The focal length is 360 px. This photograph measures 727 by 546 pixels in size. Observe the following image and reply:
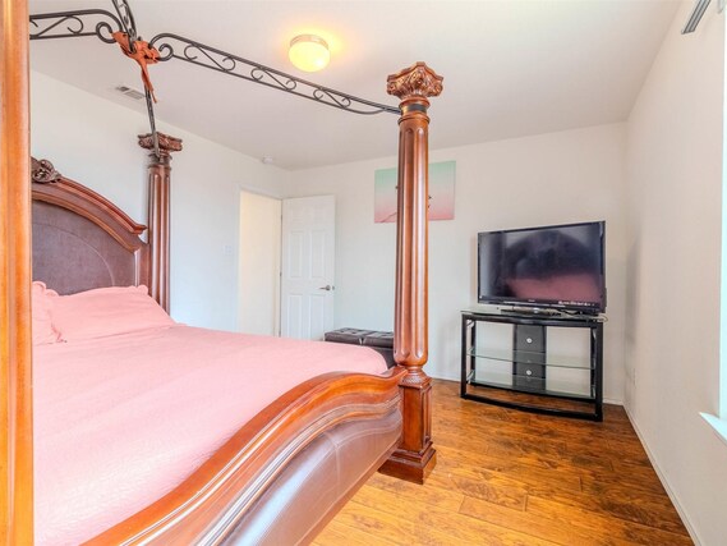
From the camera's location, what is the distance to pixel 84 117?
257cm

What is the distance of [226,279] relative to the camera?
12.4 ft

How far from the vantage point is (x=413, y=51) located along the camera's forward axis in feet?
6.99

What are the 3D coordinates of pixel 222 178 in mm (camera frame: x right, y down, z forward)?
(-1487, -997, 3728)

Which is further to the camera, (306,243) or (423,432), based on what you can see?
(306,243)

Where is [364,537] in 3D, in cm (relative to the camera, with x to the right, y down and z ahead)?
(0, 113, 153)

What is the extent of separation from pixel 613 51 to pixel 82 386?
3062 mm

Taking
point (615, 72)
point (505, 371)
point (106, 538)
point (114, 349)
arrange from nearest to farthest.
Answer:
point (106, 538) → point (114, 349) → point (615, 72) → point (505, 371)

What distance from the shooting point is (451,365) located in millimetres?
3819

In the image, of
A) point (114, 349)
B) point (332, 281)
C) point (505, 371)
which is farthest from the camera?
point (332, 281)

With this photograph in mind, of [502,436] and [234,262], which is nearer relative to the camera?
[502,436]

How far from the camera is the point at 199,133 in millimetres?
3382

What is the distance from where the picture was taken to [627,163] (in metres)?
3.07

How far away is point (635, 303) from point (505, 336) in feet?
3.67

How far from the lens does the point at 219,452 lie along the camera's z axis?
80 centimetres

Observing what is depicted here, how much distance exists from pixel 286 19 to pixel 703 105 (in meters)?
1.96

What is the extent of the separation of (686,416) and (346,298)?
3214mm

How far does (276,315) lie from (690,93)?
4.32 m

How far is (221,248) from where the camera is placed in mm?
3726

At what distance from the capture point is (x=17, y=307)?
37 centimetres

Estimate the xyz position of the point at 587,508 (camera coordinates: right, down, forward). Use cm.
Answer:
(106, 112, 174)

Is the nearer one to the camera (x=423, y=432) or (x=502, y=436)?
(x=423, y=432)

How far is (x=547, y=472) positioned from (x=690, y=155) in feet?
5.78
